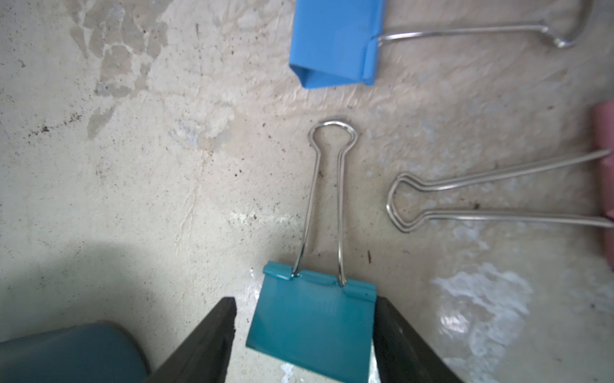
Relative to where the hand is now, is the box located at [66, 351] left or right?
left
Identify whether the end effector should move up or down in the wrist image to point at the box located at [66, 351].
down
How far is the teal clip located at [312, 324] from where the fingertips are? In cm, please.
0.8
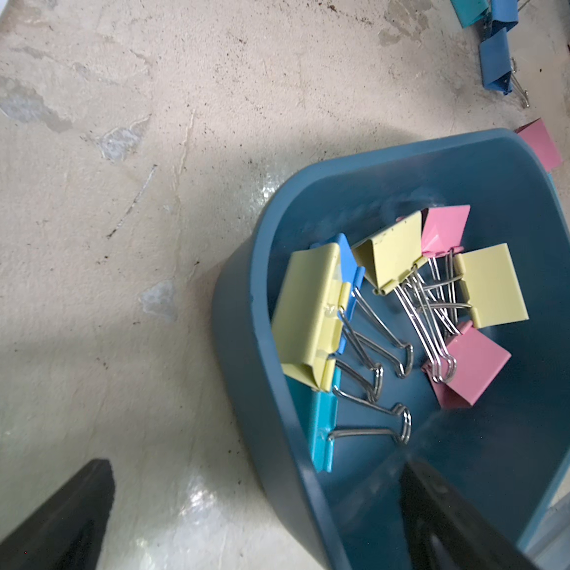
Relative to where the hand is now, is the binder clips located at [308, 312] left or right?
right
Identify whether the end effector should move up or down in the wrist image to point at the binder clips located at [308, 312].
up
